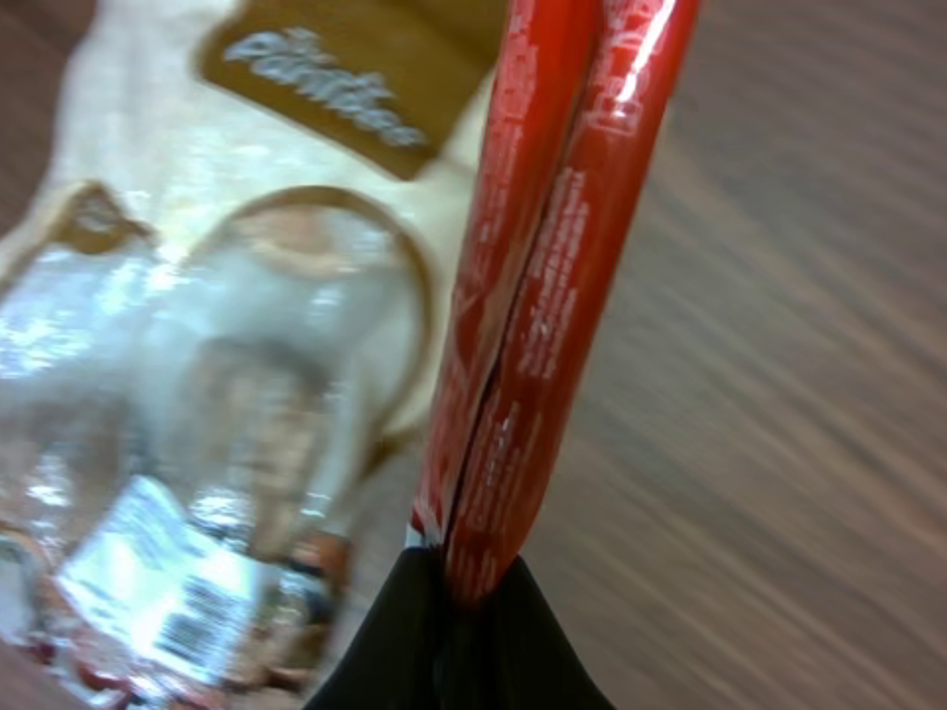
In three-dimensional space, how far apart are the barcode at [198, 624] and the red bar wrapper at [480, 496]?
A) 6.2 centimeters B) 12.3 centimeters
B

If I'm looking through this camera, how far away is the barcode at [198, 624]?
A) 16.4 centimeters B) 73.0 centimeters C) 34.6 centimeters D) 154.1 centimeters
A

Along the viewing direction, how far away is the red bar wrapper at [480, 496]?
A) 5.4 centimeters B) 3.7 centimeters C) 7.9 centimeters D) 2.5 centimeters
C

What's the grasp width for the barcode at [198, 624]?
1.5 centimeters.

